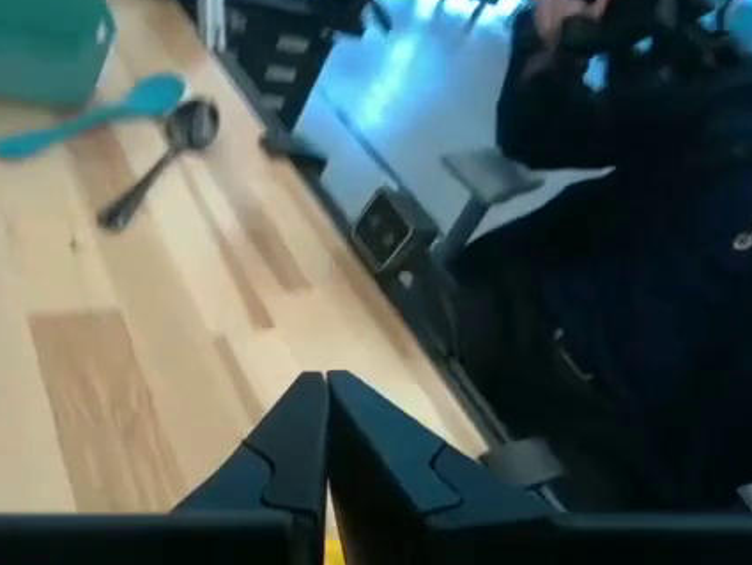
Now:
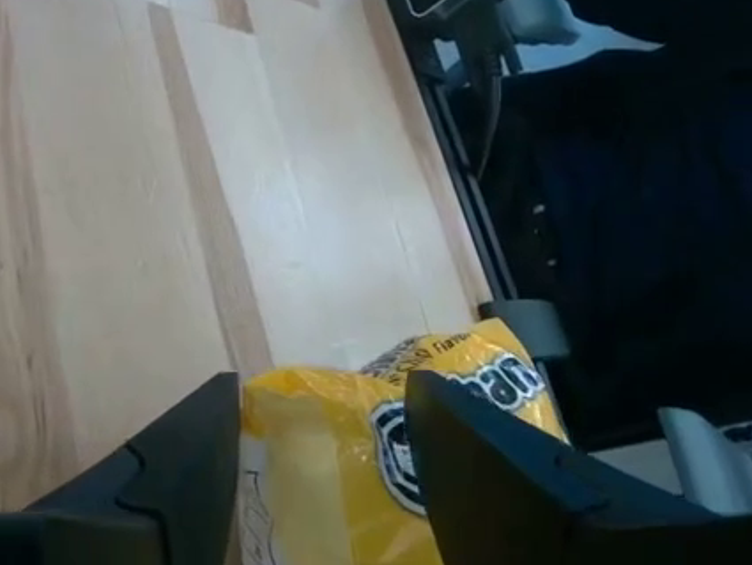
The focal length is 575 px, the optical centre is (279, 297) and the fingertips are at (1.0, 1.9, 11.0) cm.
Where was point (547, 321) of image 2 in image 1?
[539, 453]
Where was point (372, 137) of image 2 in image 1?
[369, 361]
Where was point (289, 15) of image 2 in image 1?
[295, 303]
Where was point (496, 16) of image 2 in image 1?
[430, 256]
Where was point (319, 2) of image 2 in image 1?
[311, 283]
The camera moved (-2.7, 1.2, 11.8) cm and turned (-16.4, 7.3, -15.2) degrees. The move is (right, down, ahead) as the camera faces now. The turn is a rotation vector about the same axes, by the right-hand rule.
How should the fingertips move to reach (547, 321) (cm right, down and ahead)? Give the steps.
In image 1: (539, 453)
Lens distortion: small
With the camera's turn undone = (539, 453) rotated by (16.4, -7.3, 15.2) degrees = (422, 331)
Disparity in x = 422 − 547 = -125 px
Pixels from centre = 422 − 279 = 143 px
Depth = (focal length × move right − pixels from centre × move ahead) ÷ disparity = (575 × (-2.7) − 143 × 11.8) ÷ (-125) = (-1552.5 − 1687.4) ÷ (-125) = -3239.9 ÷ (-125) = 25.9 cm
Right of the camera = (x − centre x) × depth ÷ focal length = (547 − 279) × 25.9 ÷ 575 = 12.1 cm
Down from the camera = (y − centre y) × depth ÷ focal length = (321 − 297) × 25.9 ÷ 575 = 1.1 cm
From the fingertips = (right, down, depth) − fingertips = (12.1, 1.1, 25.9) − (1.0, 1.9, 11.0) = (11.1, -0.8, 14.9) cm
Between the fingers? no
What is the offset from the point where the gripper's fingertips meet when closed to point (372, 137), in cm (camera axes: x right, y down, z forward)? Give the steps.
In image 1: (369, 361)
Lens distortion: small
With the camera's turn undone = (369, 361) rotated by (16.4, -7.3, 15.2) degrees = (298, 209)
Disparity in x = 298 − 372 = -74 px
Pixels from centre = 298 − 279 = 19 px
Depth = (focal length × move right − pixels from centre × move ahead) ÷ disparity = (575 × (-2.7) − 19 × 11.8) ÷ (-74) = (-1552.5 − 224.2) ÷ (-74) = -1776.7 ÷ (-74) = 24.0 cm
Right of the camera = (x − centre x) × depth ÷ focal length = (372 − 279) × 24.0 ÷ 575 = 3.9 cm
Down from the camera = (y − centre y) × depth ÷ focal length = (137 − 297) × 24.0 ÷ 575 = -6.7 cm
From the fingertips = (right, down, depth) − fingertips = (3.9, -6.7, 24.0) − (1.0, 1.9, 11.0) = (2.9, -8.6, 13.0) cm
Between the fingers? no
